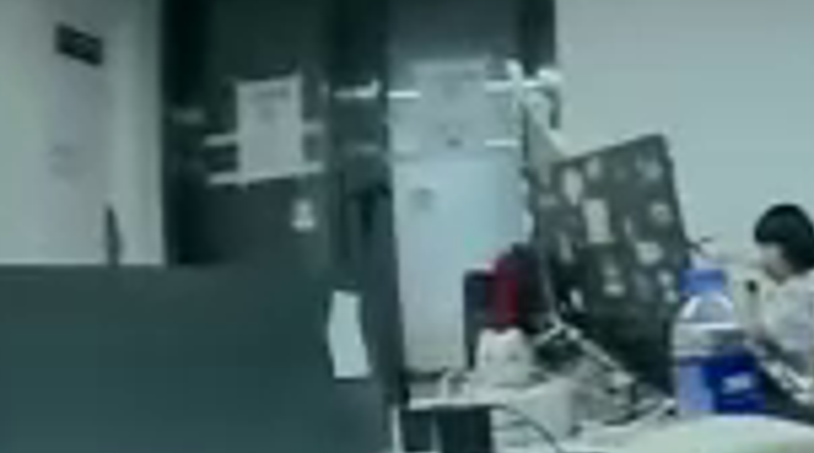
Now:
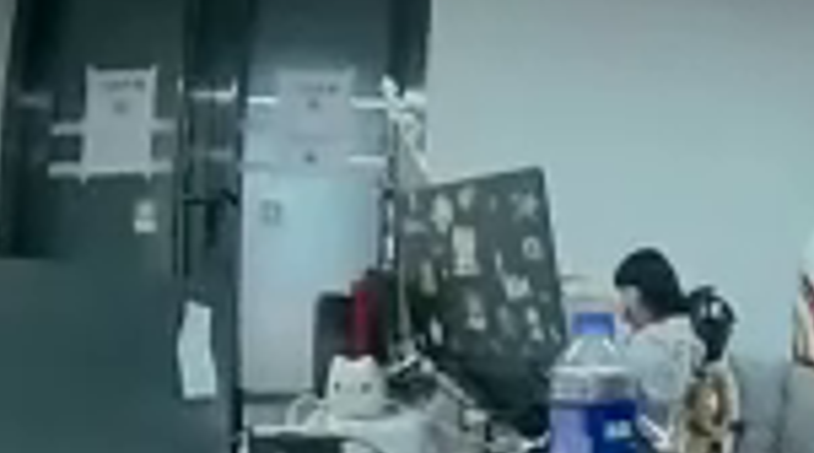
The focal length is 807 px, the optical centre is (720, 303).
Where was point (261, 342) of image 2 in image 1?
[420, 322]
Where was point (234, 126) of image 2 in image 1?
[378, 121]
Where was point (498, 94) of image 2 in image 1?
[630, 63]
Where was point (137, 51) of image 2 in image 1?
[280, 60]
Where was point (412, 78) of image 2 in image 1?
[542, 56]
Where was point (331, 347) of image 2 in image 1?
[479, 322]
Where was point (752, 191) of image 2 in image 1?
out of view
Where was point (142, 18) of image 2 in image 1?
[283, 28]
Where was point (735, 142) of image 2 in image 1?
out of view
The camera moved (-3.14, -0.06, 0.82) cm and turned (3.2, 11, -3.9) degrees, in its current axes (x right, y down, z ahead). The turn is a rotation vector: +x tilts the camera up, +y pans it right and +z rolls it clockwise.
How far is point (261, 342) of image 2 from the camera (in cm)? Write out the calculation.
Same point in image 1: (420, 322)
Lens distortion: too large to triangulate
Depth ≈ 320.8 cm
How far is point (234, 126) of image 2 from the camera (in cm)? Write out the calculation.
Same point in image 1: (378, 121)
Lens distortion: too large to triangulate
Depth ≈ 314.2 cm
